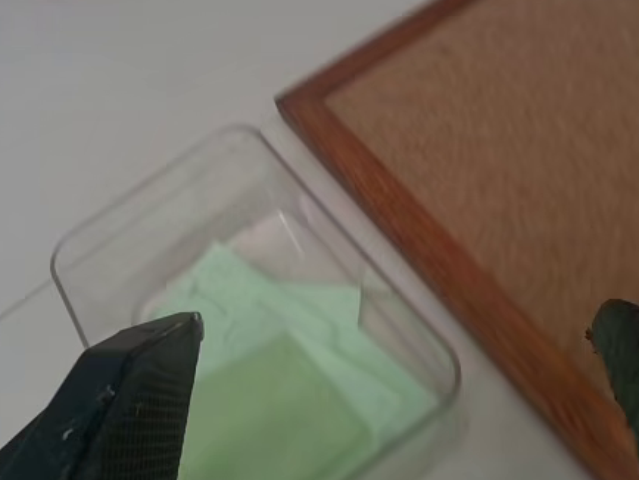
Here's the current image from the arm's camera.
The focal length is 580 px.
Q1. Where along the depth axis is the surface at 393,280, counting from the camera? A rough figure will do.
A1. It's 25 cm away.

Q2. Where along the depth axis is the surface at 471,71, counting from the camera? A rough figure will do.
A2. It's 30 cm away.

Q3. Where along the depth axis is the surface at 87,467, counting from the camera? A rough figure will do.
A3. It's 6 cm away.

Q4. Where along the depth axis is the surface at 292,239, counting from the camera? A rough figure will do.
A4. It's 28 cm away.

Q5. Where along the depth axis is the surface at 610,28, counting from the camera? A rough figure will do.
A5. It's 29 cm away.

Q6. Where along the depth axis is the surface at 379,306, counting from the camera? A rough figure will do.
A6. It's 24 cm away.

